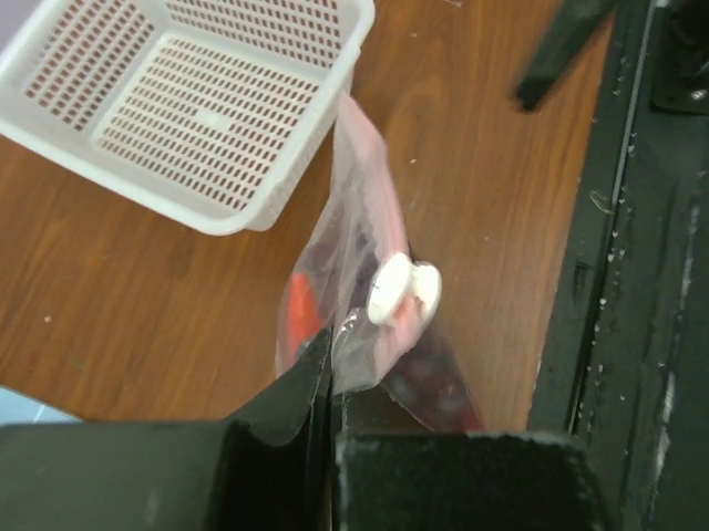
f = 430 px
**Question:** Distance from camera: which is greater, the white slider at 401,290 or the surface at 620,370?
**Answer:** Farther: the surface at 620,370

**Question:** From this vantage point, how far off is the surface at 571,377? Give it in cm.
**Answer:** It's 36.5cm away.

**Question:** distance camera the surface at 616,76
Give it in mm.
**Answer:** It's roughly 440mm from the lens.

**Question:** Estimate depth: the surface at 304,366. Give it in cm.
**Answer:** Its depth is about 10.7cm.

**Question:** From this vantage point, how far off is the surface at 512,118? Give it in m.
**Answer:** That's 0.443m.

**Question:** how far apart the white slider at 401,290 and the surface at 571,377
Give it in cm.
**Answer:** They're about 33.7cm apart.

